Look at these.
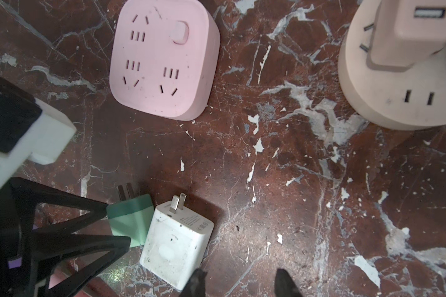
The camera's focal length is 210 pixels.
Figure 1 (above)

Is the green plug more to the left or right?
Left
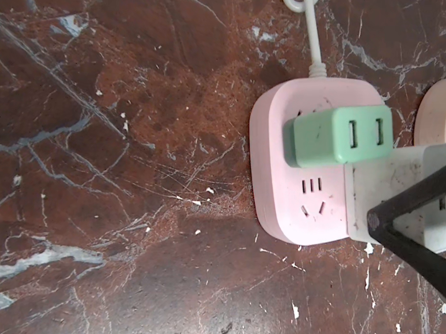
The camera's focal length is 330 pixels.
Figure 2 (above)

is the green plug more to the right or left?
Right
